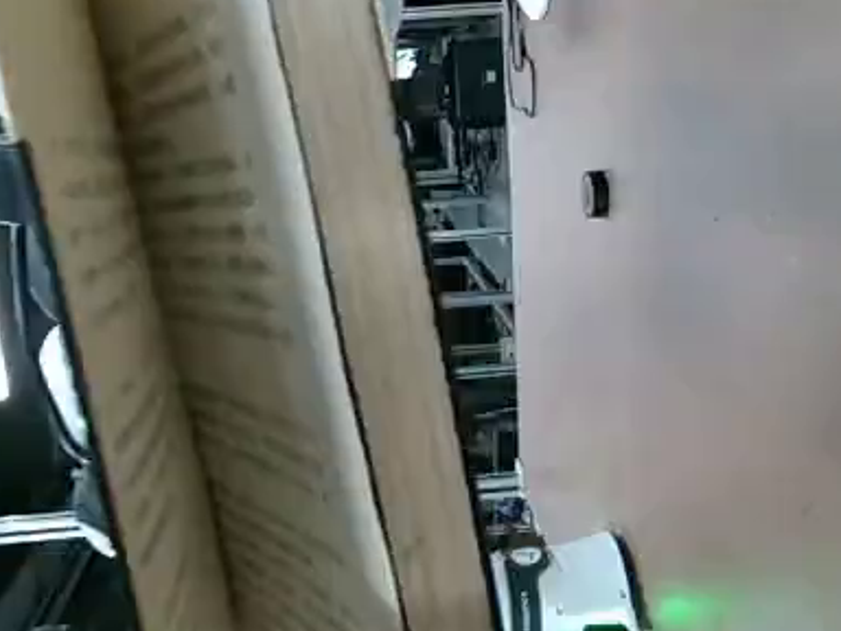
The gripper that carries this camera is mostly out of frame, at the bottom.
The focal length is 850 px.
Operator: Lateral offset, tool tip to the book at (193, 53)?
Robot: 0.8 inches to the left.
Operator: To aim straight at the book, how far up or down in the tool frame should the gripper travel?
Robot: 3.9 inches up.
